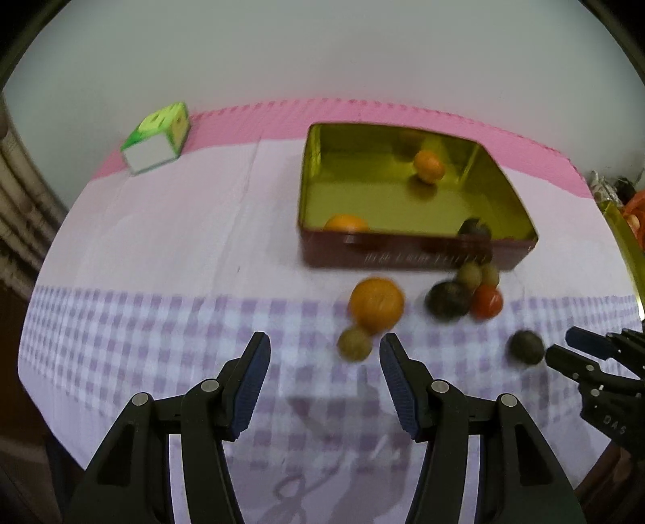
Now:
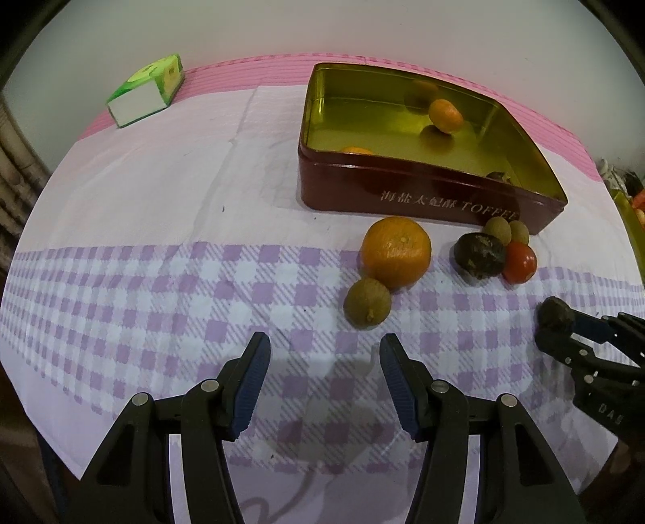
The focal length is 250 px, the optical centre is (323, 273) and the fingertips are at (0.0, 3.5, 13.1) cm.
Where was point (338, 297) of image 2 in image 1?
[332, 339]
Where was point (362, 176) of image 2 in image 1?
[349, 243]
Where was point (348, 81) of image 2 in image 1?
[341, 137]
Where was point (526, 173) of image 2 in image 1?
[504, 209]
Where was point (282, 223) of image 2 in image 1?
[286, 281]
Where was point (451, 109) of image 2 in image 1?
[434, 160]
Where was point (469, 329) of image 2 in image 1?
[440, 360]
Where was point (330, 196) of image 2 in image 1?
[325, 257]
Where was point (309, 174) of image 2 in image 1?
[308, 243]
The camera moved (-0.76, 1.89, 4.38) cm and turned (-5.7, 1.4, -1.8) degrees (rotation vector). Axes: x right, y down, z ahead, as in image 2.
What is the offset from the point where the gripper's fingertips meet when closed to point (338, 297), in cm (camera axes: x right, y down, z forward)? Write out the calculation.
In image 1: (332, 339)
Lens distortion: too large to triangulate
Depth: about 14.6 cm
Right of the camera = (x - centre x) * depth / focal length = (338 - 323) * 14.6 / 250 = 0.9 cm
Down from the camera = (y - centre y) * depth / focal length = (297 - 273) * 14.6 / 250 = 1.4 cm
From the fingertips = (right, down, depth) - fingertips = (0.9, 1.4, 14.6) - (0.0, 3.5, 13.1) = (0.9, -2.1, 1.5) cm
Would closing now pinch that exact spot? no
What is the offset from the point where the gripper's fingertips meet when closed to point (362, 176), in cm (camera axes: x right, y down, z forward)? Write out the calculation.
In image 1: (349, 243)
Lens distortion: too large to triangulate
Depth: about 13.9 cm
Right of the camera: about 2.3 cm
Down from the camera: about -5.7 cm
From the fingertips = (right, down, depth) - fingertips = (2.3, -5.7, 13.9) - (0.0, 3.5, 13.1) = (2.3, -9.2, 0.8) cm
Would closing now pinch that exact spot? no
